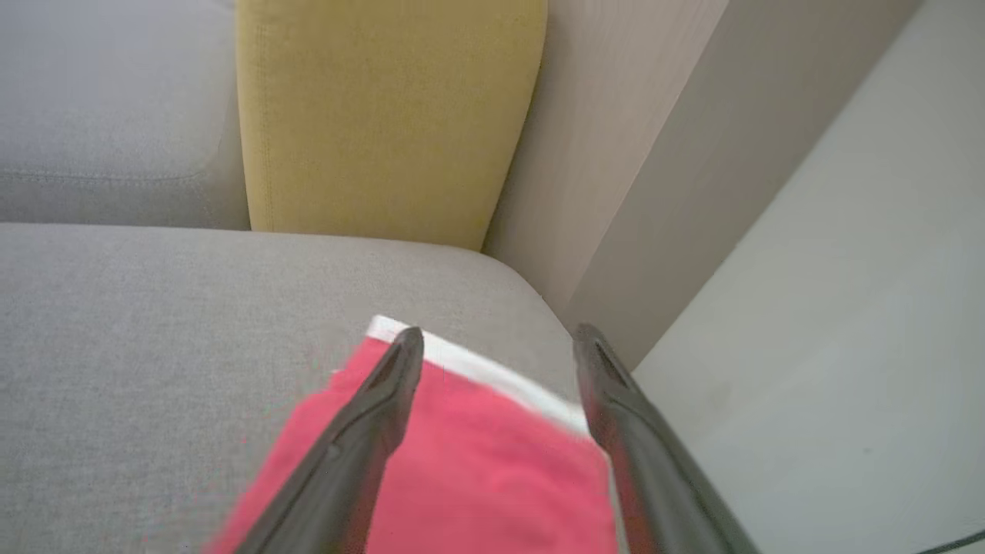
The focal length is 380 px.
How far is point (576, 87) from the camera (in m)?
0.395
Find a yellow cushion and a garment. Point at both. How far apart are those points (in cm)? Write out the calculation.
Yellow cushion: pixel (385, 108), depth ≈ 37.6 cm
Garment: pixel (469, 470), depth ≈ 22.3 cm
Difference across the image ≈ 31.0 cm
Depth difference = 37.6 − 22.3 = 15.3 cm
Total distance = √(difference across the image² + depth difference²) = √(31.0² + 15.3²) = 34.6 cm
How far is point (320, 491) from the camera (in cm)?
6.2
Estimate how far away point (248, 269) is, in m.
0.290
